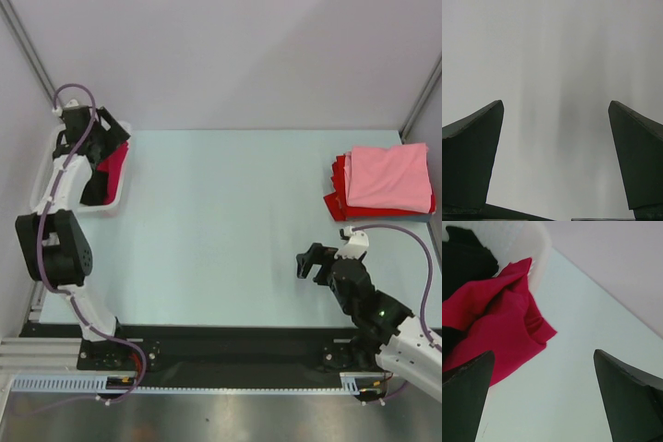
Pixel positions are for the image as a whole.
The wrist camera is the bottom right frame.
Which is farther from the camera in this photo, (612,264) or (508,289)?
(612,264)

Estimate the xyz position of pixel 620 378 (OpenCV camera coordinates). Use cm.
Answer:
(3.7, 2.6, 9.9)

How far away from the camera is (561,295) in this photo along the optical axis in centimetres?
40.2

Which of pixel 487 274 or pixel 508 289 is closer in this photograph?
pixel 508 289

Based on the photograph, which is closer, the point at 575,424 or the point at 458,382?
the point at 458,382

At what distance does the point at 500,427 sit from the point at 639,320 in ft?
1.546

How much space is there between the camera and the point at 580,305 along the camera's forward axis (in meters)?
0.429

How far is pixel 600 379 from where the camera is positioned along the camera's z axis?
0.136m

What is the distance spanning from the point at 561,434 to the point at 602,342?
0.773 feet

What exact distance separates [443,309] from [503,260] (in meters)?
0.152

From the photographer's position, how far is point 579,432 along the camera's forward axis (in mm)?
417

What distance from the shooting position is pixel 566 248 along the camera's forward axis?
1.239 ft

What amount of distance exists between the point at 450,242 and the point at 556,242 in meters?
0.201

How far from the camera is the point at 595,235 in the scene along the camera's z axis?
0.314m

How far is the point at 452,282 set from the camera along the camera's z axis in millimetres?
248

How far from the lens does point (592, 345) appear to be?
1.462 ft

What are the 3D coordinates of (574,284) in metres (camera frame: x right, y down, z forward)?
(0.052, -0.110, 0.423)
